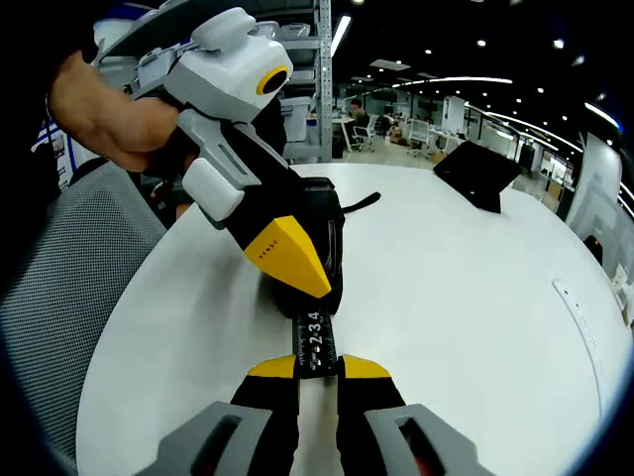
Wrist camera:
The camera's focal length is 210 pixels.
Measure the spot at (201,318) to the spot at (370,229), straight line. Use cm.
21.2 cm

Relative to the camera, is the spot at (486,311) farther off than the spot at (355,100)? Write 1 for yes and 0 for no.
0

How far is the spot at (151,273) from me, looking through this camera? Use cm.
19.4 cm

Figure out the depth difference between the spot at (370,229) and the closer spot at (225,212)
Use cm.
15.6 cm

If I'm looking through this camera, how far away is the spot at (149,311)? Use cm.
15.0 cm

What's the distance to the spot at (201,318) from the camera position? Use cm.
15.2 cm

If you measured straight from the spot at (149,311) to the spot at (225,212) with a ruler, what would you get? Use cm.
15.2 cm

